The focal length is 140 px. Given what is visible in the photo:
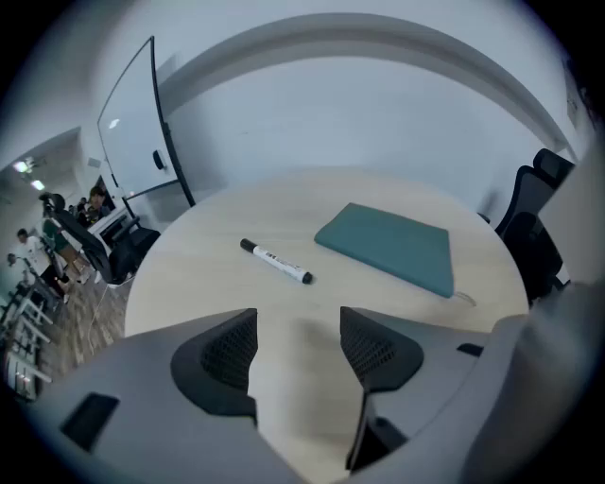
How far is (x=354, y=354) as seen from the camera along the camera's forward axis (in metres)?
0.069

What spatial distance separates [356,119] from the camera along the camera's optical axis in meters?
0.449

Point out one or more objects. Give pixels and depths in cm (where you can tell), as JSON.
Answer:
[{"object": "notebook", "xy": [389, 249], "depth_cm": 18.0}, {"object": "whiteboard", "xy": [142, 124]}, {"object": "marker", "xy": [275, 263], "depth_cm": 18.2}]

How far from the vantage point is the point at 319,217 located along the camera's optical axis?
25.9cm

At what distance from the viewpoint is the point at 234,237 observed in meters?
0.249

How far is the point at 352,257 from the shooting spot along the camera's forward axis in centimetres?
18.4

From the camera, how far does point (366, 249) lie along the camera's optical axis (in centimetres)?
18.6

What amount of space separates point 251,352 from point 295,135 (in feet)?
2.342

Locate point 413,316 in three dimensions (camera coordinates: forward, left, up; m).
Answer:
(0.113, -0.111, -0.075)

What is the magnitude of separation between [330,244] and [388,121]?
24.11 inches

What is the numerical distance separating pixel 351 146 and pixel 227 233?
1.919 ft

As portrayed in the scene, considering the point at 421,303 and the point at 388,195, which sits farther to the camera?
the point at 388,195

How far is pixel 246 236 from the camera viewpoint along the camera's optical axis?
0.810ft

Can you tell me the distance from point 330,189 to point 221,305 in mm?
339

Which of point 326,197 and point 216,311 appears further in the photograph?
point 326,197

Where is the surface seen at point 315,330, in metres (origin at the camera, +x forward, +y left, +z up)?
(0.123, -0.011, -0.085)

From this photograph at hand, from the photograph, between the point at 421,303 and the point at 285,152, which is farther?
the point at 285,152

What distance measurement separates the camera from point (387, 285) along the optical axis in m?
0.144
